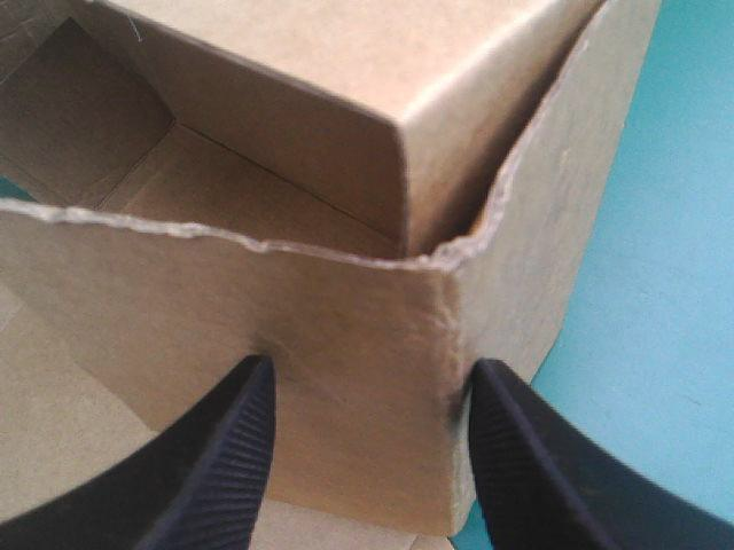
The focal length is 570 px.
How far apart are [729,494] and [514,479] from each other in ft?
0.605

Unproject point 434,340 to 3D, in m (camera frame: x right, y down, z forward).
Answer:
(0.012, 0.016, 0.095)

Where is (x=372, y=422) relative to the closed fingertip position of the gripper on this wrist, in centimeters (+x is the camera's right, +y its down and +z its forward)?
(0.0, 0.9, 1.2)

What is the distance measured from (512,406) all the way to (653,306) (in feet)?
0.628

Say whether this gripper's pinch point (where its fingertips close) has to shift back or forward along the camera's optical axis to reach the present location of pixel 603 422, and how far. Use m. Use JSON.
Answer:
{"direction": "forward", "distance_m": 0.120}

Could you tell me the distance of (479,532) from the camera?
0.232m

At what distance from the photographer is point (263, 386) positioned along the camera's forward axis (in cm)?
10.8

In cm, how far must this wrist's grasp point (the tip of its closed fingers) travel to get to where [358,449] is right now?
4.0

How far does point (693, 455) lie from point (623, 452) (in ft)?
0.085

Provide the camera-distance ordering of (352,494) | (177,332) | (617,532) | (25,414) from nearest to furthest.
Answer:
1. (617,532)
2. (177,332)
3. (352,494)
4. (25,414)

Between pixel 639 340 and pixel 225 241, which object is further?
pixel 639 340

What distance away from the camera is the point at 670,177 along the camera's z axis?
27.9 cm

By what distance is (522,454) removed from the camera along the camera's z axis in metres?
0.088

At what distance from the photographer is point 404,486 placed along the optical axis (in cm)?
16.8

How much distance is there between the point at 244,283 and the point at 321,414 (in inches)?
2.19

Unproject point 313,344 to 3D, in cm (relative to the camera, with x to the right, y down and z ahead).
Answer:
(-1.0, 1.9, 11.1)

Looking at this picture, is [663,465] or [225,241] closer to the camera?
[225,241]

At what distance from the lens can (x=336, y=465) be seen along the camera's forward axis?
0.579ft

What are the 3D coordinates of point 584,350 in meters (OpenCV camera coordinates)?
(0.099, 0.046, 0.257)

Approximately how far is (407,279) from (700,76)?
0.287 meters

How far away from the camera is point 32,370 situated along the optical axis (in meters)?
0.326

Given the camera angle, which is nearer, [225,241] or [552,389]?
[225,241]

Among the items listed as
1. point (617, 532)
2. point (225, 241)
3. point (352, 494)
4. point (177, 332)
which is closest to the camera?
point (617, 532)

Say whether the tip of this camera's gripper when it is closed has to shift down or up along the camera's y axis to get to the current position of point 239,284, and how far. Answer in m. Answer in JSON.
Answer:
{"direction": "up", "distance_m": 0.026}

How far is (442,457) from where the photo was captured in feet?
0.451

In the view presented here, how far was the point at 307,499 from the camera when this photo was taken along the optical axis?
23.2 cm

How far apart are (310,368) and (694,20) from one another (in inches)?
12.11
